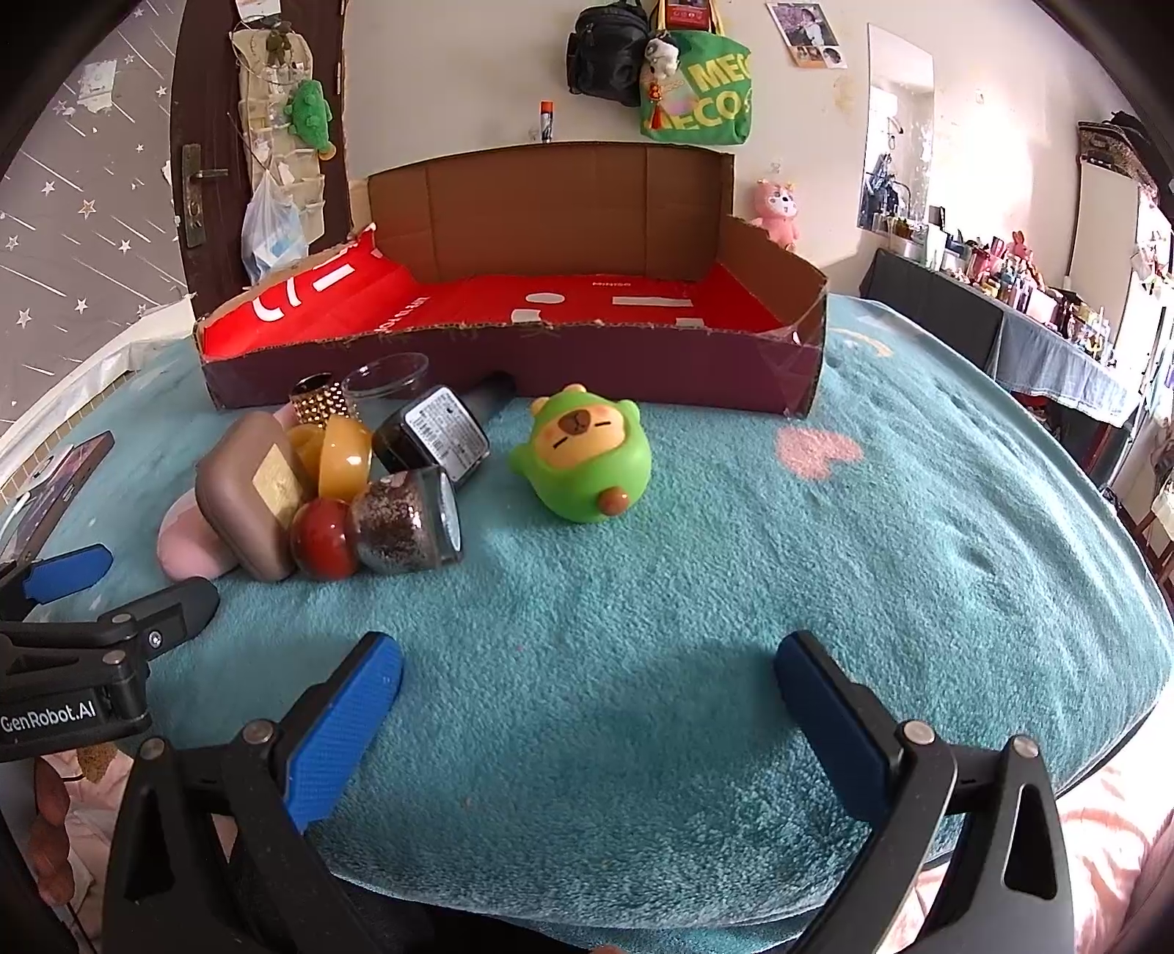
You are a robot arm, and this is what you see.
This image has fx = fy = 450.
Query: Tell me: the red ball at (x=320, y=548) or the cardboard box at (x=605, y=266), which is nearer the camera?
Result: The red ball, by the look of it.
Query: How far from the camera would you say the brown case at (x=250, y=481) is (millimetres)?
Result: About 108 mm from the camera.
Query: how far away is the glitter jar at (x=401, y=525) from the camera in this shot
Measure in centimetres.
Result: Somewhere near 11.8 cm.
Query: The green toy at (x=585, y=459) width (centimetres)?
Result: About 4.0 cm.
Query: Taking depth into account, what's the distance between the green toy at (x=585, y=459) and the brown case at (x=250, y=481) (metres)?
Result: Roughly 0.104 m in a straight line.
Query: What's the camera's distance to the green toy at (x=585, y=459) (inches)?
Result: It's 5.2 in away.
